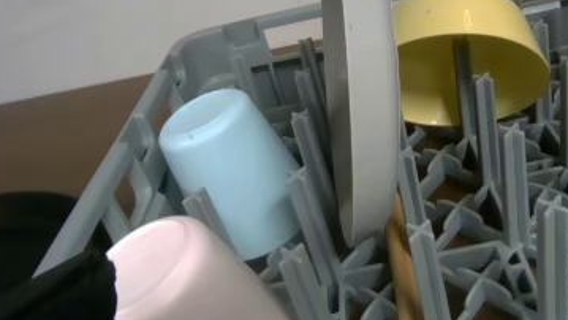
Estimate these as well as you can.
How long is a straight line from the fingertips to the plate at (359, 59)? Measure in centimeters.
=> approx 12.0 cm
